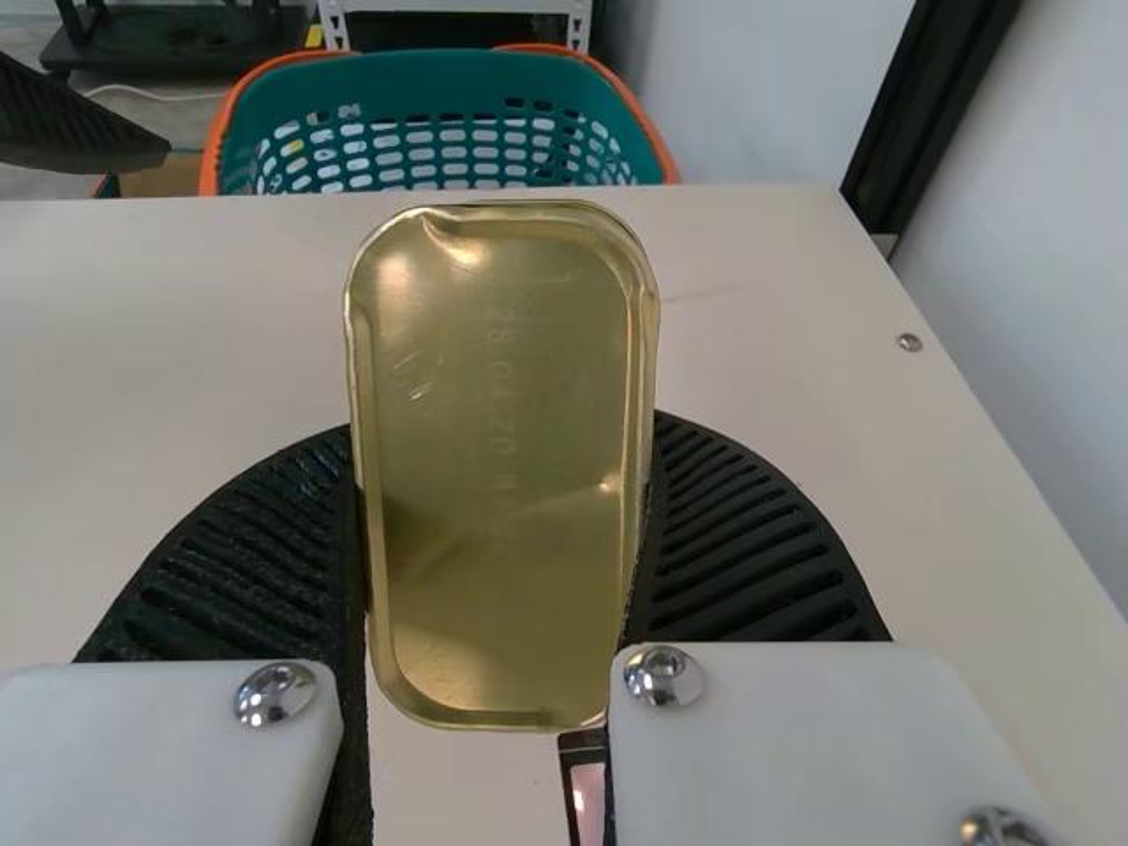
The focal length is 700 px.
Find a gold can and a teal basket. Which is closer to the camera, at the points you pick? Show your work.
Gold can: pixel (503, 318), depth ≈ 10.0 cm
Teal basket: pixel (413, 118), depth ≈ 66.2 cm
Comparison: 10.0 < 66.2
Closer: gold can
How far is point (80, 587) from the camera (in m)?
0.291
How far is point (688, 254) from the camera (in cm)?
45.8
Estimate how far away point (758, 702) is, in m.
0.061
